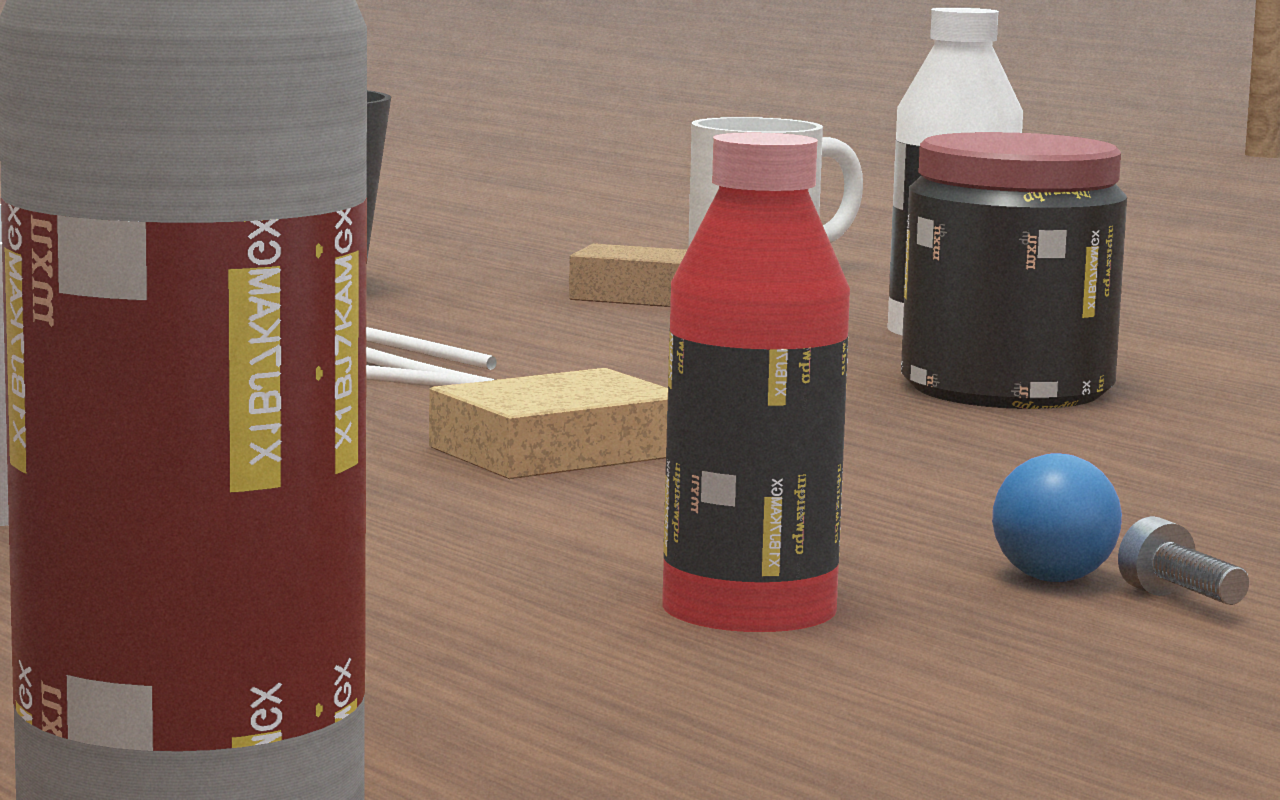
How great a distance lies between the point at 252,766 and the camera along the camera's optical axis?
1.871 feet

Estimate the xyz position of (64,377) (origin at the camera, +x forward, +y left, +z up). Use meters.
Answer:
(0.554, 0.116, 0.005)

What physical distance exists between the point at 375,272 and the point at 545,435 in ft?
1.42

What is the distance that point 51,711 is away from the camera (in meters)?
0.57

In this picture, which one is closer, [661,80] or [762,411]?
[762,411]

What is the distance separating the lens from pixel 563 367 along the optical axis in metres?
1.16

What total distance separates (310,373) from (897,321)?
0.72m

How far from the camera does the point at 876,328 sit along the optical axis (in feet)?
4.16

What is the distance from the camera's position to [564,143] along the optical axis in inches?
76.19

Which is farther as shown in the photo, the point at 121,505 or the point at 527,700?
the point at 527,700

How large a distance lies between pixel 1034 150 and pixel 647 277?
0.27m

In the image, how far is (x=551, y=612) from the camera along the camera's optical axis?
80.8 cm

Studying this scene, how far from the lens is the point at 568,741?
0.70m

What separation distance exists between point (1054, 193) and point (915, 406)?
0.10 metres

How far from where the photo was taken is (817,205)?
1371mm

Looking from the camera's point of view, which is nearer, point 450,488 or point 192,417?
point 192,417

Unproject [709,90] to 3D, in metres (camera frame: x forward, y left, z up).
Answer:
(2.327, -0.059, 0.263)
